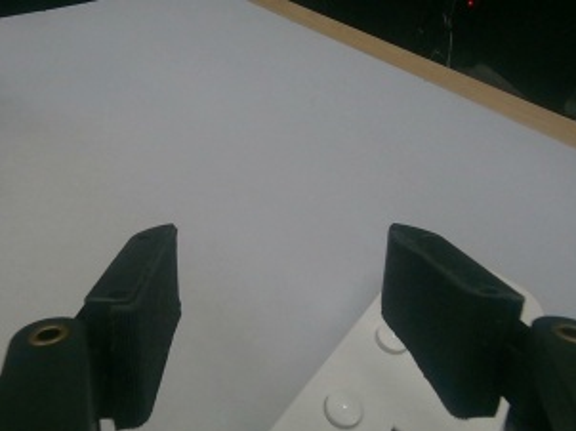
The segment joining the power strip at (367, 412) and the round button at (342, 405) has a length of 1 cm.
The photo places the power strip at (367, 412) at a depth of 16 cm.
